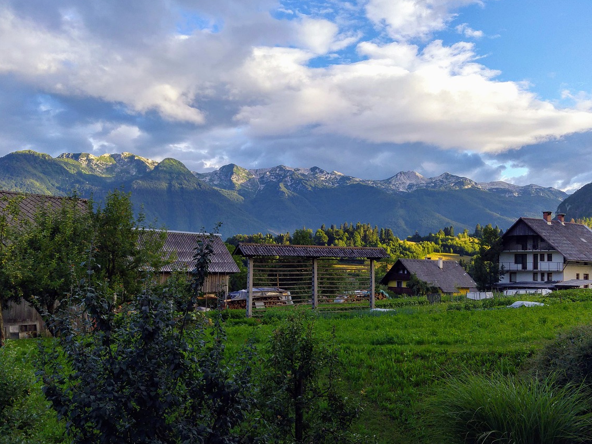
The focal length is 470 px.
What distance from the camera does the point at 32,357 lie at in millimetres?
5572

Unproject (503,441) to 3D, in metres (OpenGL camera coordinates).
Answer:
(2.75, -2.91, -6.22)

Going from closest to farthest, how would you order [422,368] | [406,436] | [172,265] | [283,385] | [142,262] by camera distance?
1. [283,385]
2. [406,436]
3. [422,368]
4. [142,262]
5. [172,265]

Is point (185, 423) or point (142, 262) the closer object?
point (185, 423)

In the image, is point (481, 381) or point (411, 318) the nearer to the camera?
point (481, 381)

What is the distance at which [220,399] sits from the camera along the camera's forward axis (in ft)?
14.5

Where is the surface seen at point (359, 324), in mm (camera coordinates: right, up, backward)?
(2267, -3660, -16804)

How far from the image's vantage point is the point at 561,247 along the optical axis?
185 feet

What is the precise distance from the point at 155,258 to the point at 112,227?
1940mm

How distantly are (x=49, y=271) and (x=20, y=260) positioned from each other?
86cm

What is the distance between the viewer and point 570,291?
28283 mm

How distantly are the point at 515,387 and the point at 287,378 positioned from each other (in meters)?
3.78

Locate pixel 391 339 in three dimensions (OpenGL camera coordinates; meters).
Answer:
(2.72, -3.34, -13.31)

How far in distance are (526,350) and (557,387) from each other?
4.03m

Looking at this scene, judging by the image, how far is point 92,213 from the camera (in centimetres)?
1752

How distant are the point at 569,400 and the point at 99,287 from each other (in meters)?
6.80

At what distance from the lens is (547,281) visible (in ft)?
193

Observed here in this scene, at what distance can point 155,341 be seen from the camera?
4.11 metres

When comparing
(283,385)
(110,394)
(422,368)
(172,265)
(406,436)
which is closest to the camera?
(110,394)

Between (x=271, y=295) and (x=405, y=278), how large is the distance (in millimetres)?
50078

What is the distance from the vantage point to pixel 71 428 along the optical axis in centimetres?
405

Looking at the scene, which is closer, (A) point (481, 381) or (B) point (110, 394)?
(B) point (110, 394)

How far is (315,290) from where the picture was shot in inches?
856
